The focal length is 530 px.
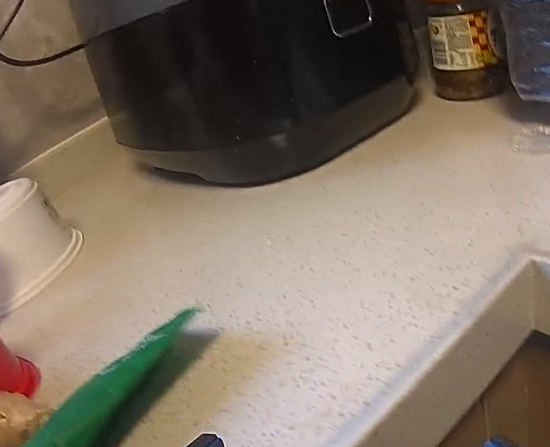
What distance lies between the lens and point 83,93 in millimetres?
683

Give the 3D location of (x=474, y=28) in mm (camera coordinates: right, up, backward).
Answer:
(178, 189, -461)

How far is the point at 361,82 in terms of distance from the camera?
1.428 feet

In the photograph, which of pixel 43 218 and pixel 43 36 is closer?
pixel 43 218

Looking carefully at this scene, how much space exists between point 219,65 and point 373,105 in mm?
137

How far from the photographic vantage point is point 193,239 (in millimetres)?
408

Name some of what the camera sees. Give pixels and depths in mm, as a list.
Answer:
- countertop [344,261]: 315 mm

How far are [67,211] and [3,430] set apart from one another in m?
0.381

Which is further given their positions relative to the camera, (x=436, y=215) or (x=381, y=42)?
(x=381, y=42)

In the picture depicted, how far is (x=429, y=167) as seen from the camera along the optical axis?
1.287 feet

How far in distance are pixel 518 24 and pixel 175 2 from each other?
256mm

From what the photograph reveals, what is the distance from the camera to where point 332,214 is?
1.221 feet

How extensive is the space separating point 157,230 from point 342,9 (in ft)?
0.766

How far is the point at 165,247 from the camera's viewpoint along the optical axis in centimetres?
41.4

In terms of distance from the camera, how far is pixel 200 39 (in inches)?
15.84

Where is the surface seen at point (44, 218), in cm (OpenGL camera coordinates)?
(-20.4, 1.1, -44.8)

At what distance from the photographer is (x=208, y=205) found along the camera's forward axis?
46.0cm

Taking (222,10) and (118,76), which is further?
(118,76)
